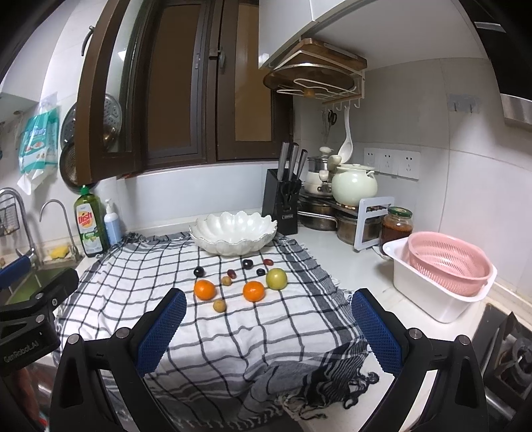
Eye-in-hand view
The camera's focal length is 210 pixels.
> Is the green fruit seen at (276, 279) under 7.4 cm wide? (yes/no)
yes
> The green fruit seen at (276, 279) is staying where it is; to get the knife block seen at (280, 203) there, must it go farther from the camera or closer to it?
closer
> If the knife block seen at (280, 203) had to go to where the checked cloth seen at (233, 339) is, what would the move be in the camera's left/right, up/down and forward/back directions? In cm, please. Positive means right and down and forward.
(-9.9, 27.3, -39.5)
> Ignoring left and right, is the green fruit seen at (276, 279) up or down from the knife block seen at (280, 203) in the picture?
down
